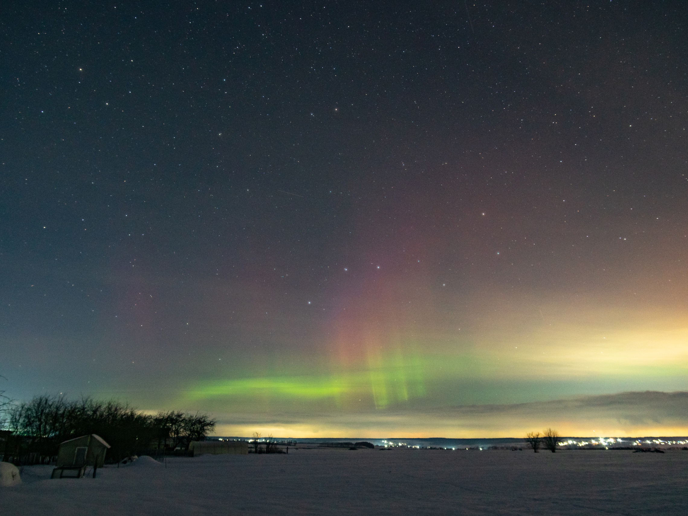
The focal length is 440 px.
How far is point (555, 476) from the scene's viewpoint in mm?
24113

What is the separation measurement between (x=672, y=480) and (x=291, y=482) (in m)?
18.5

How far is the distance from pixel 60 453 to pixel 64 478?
2044 mm

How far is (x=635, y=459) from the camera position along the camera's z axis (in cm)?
4200

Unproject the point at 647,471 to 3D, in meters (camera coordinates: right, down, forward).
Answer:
(18.79, 13.15, 27.26)

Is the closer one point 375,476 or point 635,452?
point 375,476

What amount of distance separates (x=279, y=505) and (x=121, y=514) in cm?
471

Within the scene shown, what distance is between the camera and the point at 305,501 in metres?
15.2

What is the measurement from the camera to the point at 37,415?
36.8 m

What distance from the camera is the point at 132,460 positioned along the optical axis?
129 feet

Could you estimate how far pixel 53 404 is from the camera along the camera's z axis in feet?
127

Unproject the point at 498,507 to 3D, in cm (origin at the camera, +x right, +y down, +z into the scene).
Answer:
(485, 784, 1383)

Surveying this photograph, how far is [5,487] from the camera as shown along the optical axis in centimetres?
1762

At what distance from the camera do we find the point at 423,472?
28.9m

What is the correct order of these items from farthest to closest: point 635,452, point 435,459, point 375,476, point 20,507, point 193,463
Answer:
point 635,452, point 435,459, point 193,463, point 375,476, point 20,507

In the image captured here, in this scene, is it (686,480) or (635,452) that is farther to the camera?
(635,452)

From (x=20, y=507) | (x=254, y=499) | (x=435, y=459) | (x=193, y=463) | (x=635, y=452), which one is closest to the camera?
(x=20, y=507)

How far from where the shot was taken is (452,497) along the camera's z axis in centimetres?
1630

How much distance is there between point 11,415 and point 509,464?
39902 millimetres

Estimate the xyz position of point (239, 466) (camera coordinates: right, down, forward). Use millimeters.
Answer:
(-8752, 17477, 36501)

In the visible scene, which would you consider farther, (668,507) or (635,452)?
(635,452)

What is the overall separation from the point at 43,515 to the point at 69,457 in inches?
609

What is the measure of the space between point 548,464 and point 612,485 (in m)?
17.7
